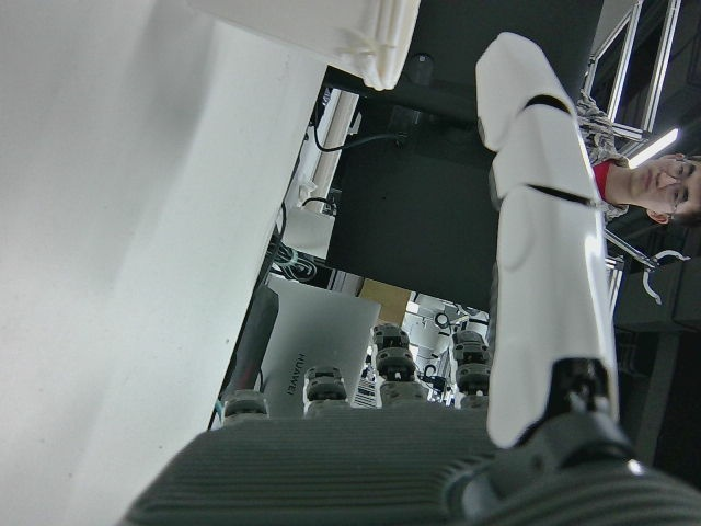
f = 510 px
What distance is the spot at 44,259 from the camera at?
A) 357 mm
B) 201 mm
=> B
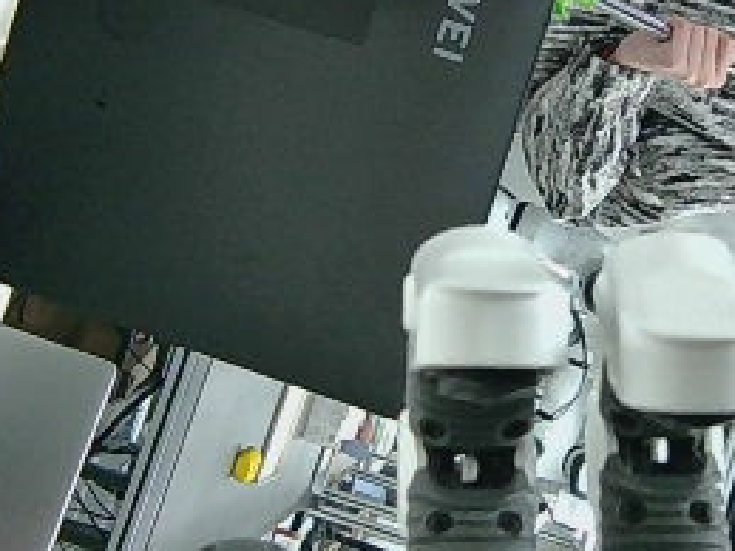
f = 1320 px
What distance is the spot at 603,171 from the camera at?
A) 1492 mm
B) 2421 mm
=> A
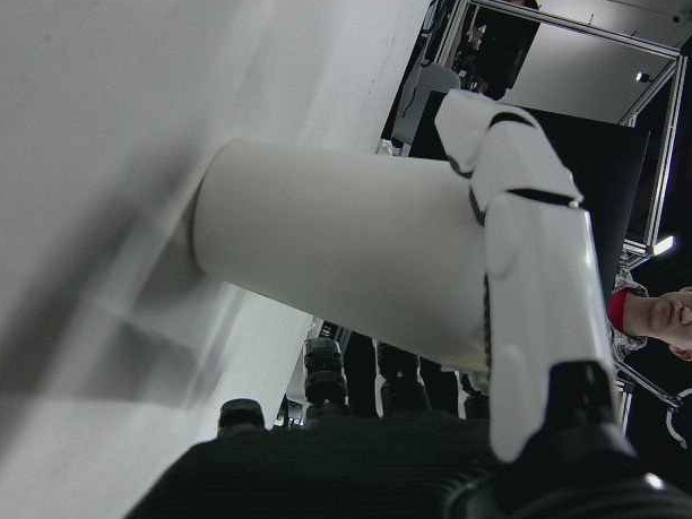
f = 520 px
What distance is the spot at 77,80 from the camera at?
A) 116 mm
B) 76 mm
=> A
